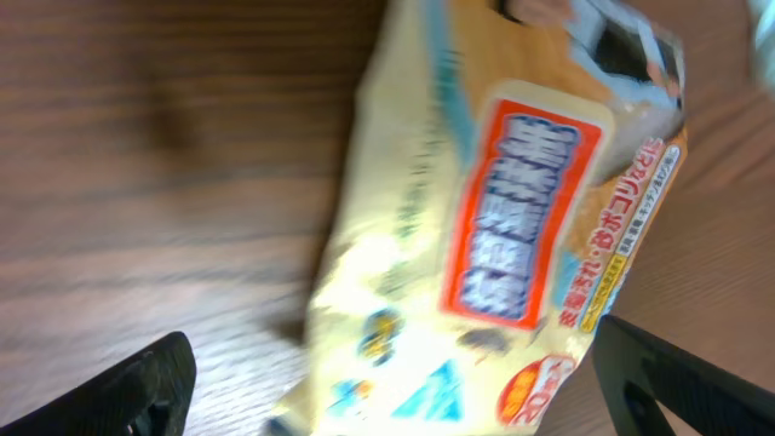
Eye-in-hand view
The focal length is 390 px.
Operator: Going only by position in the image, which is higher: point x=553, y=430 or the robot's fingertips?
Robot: In the image, the robot's fingertips appear higher than point x=553, y=430.
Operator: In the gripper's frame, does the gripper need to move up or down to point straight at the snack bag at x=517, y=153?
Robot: Move up.
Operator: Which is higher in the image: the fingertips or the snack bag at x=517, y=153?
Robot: In the image, the snack bag at x=517, y=153 appears higher than the fingertips.
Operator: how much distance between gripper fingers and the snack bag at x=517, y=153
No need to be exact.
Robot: Estimated at 9 cm.
